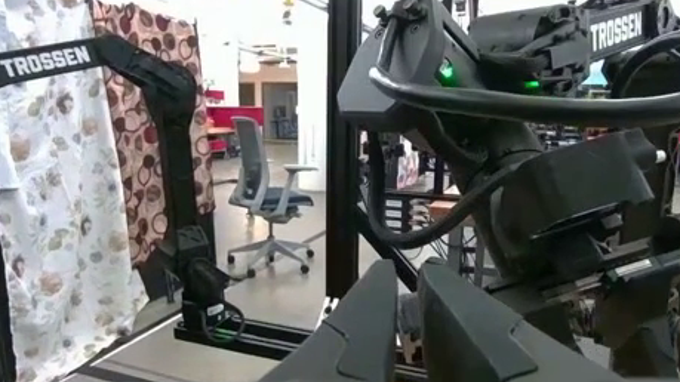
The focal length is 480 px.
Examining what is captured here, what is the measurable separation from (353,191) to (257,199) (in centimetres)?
297.8

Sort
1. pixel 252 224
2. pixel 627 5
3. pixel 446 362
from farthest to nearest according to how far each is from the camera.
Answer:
pixel 252 224
pixel 627 5
pixel 446 362

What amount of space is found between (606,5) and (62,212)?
253.2 cm

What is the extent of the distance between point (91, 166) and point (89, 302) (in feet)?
2.241

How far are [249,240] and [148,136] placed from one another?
137.8 cm

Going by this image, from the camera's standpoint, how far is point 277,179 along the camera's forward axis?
3.839 metres

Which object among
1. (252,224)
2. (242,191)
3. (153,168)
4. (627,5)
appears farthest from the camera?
(252,224)

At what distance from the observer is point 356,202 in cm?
61.8

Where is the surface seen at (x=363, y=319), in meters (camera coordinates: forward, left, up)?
(0.074, -0.004, -0.020)

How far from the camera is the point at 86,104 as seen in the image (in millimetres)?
2464

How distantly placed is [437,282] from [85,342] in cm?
277.3

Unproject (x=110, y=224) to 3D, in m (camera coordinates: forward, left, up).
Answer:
(2.599, 1.206, -0.177)

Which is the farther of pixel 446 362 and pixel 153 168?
pixel 153 168

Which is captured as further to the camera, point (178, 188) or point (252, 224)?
point (252, 224)

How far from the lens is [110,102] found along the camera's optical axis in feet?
8.518

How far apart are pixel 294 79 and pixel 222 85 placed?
0.722 metres

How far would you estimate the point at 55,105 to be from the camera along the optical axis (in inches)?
90.49

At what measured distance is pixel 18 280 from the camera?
211.2cm

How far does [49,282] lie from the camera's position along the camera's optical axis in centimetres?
225.2

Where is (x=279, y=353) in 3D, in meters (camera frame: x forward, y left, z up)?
(0.705, 0.088, -0.237)

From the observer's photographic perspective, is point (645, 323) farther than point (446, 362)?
Yes

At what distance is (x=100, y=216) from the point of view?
2541 mm

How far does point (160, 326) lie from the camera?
274.6cm
